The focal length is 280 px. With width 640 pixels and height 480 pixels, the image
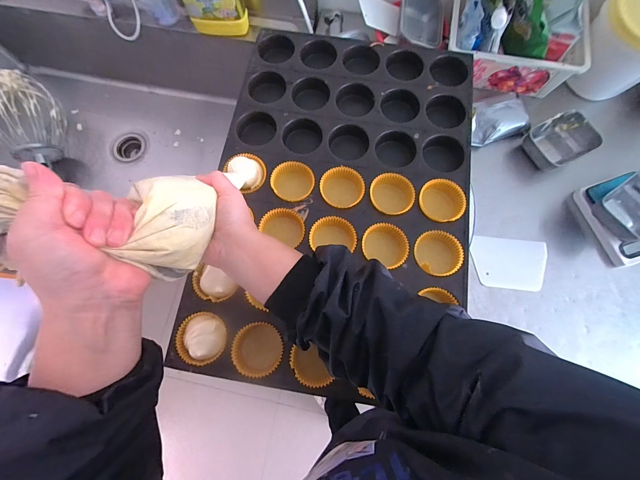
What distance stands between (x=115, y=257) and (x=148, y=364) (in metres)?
0.086

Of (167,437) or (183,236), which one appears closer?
(183,236)

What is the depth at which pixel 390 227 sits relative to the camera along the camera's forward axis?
0.422m

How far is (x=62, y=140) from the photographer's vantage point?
100.9cm

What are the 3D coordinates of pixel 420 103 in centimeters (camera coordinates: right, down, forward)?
(17.5, -23.8, 48.4)

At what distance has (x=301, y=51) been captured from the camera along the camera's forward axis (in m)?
0.509

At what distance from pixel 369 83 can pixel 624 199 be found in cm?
61.3

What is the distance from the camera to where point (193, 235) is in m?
0.242

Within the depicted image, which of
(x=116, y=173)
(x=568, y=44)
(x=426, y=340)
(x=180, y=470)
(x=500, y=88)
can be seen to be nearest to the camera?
(x=426, y=340)

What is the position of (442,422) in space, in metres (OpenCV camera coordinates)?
(0.084, 0.125, 0.190)

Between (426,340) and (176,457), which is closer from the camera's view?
(426,340)

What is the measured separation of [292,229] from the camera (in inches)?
17.61

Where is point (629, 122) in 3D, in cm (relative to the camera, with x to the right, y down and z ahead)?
(80.1, -30.4, 71.7)

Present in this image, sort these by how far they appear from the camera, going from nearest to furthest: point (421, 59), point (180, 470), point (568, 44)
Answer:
point (421, 59) < point (568, 44) < point (180, 470)

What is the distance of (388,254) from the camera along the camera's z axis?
0.435 metres

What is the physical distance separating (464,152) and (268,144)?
0.326 metres

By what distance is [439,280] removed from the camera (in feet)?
1.320

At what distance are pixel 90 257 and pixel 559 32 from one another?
0.899m

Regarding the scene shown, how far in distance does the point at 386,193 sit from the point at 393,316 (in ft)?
0.880

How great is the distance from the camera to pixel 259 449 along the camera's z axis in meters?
1.259

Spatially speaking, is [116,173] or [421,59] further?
[116,173]

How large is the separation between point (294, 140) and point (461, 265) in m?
0.339

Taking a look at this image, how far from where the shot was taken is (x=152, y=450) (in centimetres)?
22.2
